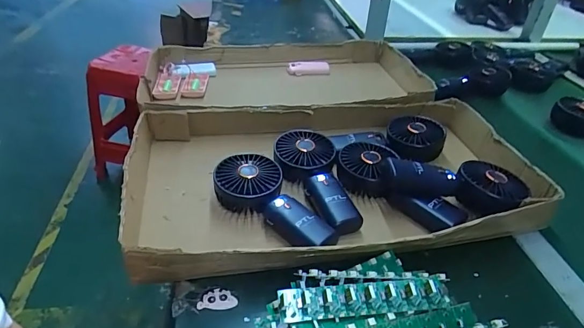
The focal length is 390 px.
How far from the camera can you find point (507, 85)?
32.44 inches

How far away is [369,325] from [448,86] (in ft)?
2.031

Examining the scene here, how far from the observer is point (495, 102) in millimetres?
830

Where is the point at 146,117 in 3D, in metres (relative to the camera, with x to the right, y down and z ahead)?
(-0.213, -0.069, 0.578)

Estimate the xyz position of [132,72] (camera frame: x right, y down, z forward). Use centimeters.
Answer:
(-54.0, -30.9, 133.3)

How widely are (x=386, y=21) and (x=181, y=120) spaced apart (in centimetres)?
69.2

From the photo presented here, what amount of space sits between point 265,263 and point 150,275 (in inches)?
4.68

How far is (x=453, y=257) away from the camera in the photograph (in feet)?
1.520

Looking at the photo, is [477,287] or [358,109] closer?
[477,287]

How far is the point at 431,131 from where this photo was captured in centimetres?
60.4

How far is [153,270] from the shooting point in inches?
15.74

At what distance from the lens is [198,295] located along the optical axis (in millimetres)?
411

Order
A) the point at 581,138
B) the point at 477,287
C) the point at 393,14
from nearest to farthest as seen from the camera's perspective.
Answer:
the point at 477,287
the point at 581,138
the point at 393,14

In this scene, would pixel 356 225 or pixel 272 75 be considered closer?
pixel 356 225

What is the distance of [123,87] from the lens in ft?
4.421

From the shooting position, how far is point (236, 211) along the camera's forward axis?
508 millimetres

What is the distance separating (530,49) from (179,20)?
1720mm

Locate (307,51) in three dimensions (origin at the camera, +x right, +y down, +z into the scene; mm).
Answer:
(36, -255, 889)

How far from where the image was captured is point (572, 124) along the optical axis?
2.395 ft

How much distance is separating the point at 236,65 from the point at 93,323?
2.771ft

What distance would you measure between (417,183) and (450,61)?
56.6 cm

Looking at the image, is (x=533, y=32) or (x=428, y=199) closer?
(x=428, y=199)

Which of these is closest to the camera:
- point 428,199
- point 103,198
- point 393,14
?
point 428,199
